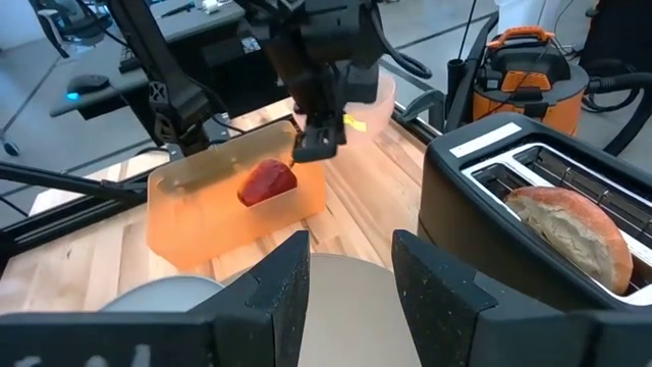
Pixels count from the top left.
How wide is the bagel from the gripper's point of view?

~3.7 cm

I want to know how far the bagel is from the camera.

~21.6 cm

